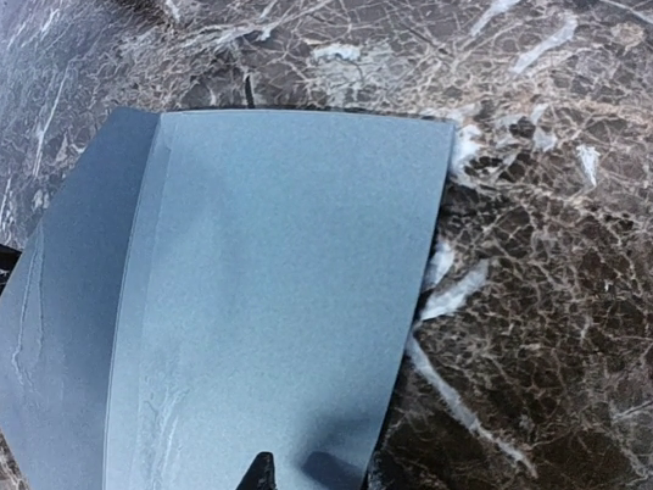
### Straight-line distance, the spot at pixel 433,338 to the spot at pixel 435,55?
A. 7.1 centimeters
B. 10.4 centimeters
A. 7.1 centimeters

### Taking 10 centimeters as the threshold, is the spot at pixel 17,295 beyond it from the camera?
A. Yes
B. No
A. Yes

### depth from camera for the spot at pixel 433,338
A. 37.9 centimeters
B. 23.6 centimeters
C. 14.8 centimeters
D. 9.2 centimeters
D. 9.2 centimeters

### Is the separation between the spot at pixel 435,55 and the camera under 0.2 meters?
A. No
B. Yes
B. Yes

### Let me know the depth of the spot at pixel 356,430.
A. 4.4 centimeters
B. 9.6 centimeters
B. 9.6 centimeters

